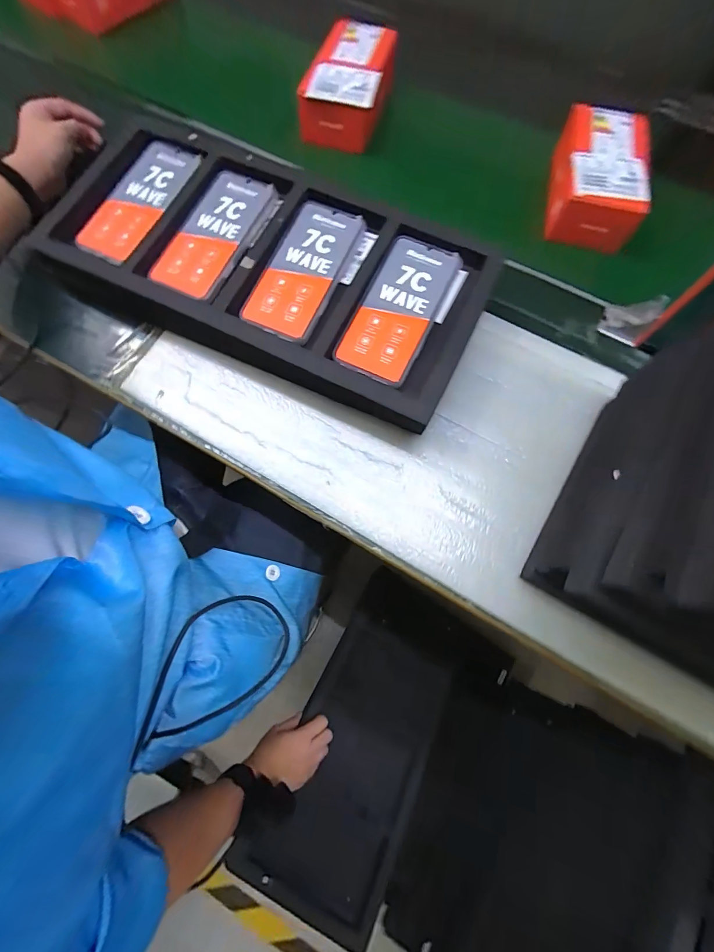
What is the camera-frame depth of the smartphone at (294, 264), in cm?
40.0
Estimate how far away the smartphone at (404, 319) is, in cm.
38.7
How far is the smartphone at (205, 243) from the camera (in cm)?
42.1
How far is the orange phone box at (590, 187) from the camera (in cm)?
47.5
